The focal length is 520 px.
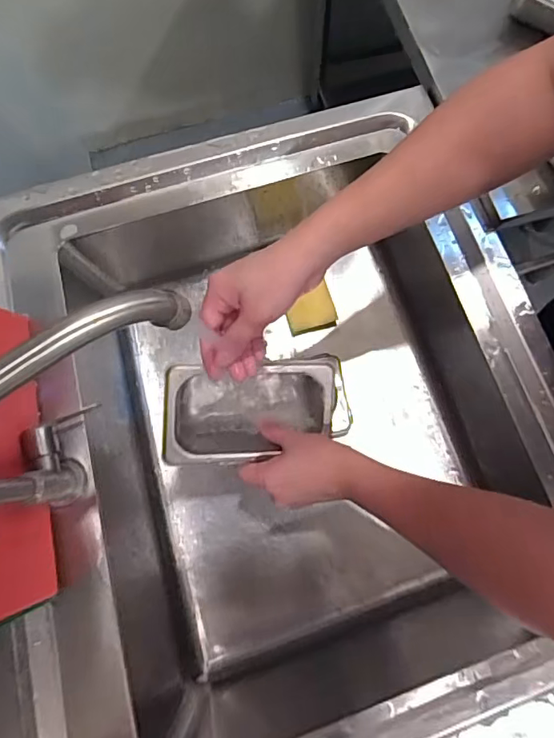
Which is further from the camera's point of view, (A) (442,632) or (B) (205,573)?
(B) (205,573)

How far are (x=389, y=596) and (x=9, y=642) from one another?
1.370 ft

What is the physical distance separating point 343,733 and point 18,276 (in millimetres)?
534

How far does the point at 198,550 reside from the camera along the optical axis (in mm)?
745

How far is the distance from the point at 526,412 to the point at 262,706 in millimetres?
372

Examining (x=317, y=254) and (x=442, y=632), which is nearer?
(x=317, y=254)

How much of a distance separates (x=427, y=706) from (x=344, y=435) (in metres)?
0.32

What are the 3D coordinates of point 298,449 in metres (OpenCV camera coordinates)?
(0.022, 0.069, 0.551)

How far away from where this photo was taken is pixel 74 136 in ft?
3.80

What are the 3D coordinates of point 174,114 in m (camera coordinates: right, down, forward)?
(-0.264, -0.653, 1.211)

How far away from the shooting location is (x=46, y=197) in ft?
1.87

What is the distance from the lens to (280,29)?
1.07 m

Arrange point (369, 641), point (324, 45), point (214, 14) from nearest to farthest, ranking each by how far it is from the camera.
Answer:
point (369, 641) → point (214, 14) → point (324, 45)

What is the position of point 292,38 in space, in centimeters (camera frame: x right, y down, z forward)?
(3.6, -80.4, 109.9)

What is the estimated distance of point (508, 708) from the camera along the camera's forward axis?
0.51m

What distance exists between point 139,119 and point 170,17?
0.893ft

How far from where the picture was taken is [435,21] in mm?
641

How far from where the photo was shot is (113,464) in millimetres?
739

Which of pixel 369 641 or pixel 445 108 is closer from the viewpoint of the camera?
pixel 445 108

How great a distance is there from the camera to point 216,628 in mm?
730

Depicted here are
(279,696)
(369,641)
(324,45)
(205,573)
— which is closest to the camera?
(279,696)

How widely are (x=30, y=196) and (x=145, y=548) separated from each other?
423mm

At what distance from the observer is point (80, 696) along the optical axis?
0.54m
